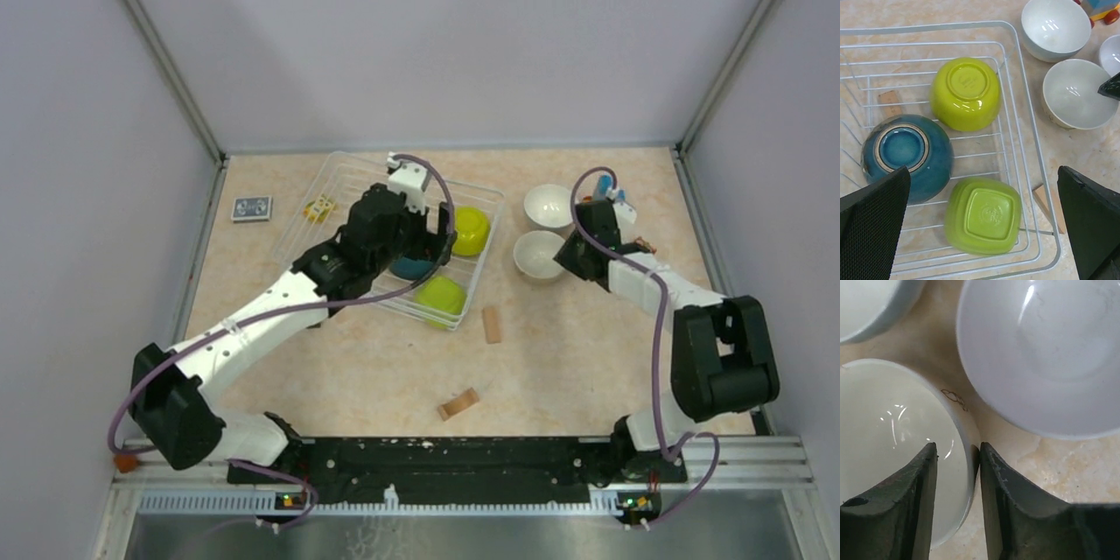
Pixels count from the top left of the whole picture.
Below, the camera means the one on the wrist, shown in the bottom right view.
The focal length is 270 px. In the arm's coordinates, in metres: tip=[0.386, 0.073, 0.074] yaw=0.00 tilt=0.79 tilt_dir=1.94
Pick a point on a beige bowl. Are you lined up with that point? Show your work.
Beige bowl: at (882, 428)
Where the gripper would land, going straight down: (986, 427)
Gap right in the image ≈ -0.075 m
Gap up in the image ≈ -0.002 m
Image right, in the arm's axes = (cos(yaw), sin(yaw)) = (cos(0.00), sin(0.00)) = (1.000, 0.000)
Image up, in the arm's axes = (-sin(yaw), cos(yaw)) = (0.000, 1.000)
Move = gap right · image right + gap up · image up = -0.075 · (1.000, 0.000) + (-0.002) · (0.000, 1.000) = (-0.075, -0.002) m
New position = tip + move = (0.386, 0.073) + (-0.075, -0.002) = (0.311, 0.071) m
Length of the move = √((-0.075)² + (-0.002)²) = 0.075 m
Lined up (within 0.02 m)? 0.075 ≥ 0.02, so no
